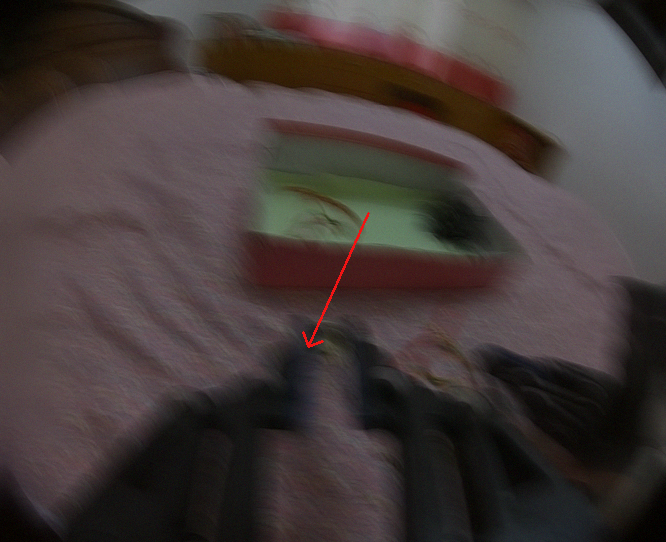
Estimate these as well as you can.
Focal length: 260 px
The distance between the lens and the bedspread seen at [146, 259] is 17.8 centimeters.
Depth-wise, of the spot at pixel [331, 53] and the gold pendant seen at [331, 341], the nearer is the gold pendant seen at [331, 341].
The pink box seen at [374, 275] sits 18.9 centimeters from the camera.
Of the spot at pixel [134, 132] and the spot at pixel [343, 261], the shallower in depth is the spot at pixel [343, 261].
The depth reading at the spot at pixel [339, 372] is 15.8 centimeters.
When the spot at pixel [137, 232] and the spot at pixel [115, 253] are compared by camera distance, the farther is the spot at pixel [137, 232].
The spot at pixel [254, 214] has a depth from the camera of 17.4 centimeters.
